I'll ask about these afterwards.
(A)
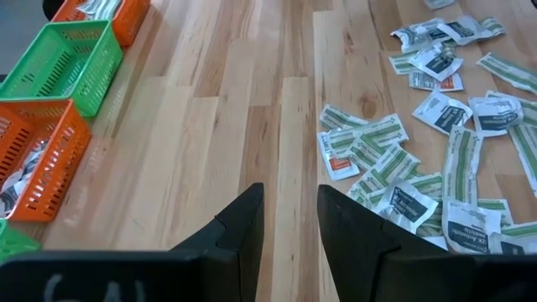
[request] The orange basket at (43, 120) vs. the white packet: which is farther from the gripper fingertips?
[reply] The orange basket.
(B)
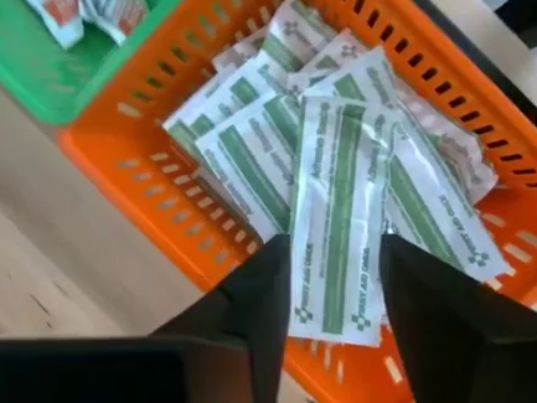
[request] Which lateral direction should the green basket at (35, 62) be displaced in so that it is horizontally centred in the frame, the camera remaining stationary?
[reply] Right.
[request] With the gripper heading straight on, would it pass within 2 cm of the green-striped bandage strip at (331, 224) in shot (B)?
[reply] Yes.
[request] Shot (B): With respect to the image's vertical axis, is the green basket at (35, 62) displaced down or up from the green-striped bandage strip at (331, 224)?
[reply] Up.
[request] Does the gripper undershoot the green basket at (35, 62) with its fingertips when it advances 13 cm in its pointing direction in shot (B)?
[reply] No.
